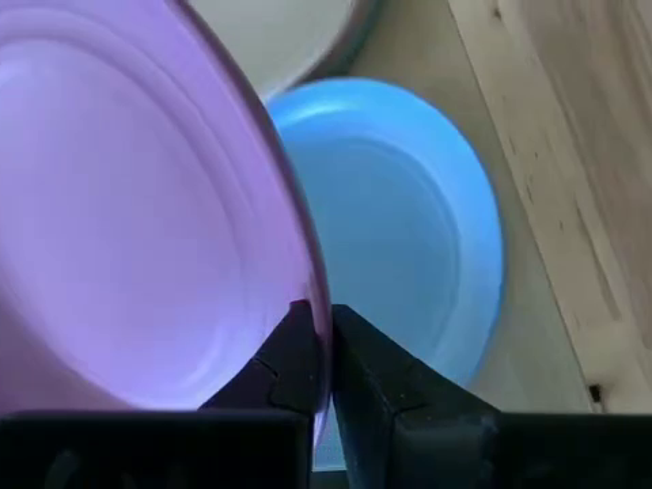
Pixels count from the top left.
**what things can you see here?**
plates, black gripper fingers, wooden surface

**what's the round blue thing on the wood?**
it looks like a blue plate with a raised rim.

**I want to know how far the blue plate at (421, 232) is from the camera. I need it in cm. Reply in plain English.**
I'd estimate 21.4 cm.

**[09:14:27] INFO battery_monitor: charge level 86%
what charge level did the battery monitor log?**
86%

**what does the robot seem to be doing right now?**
it seems to be picking up or moving a plate with its gripper.

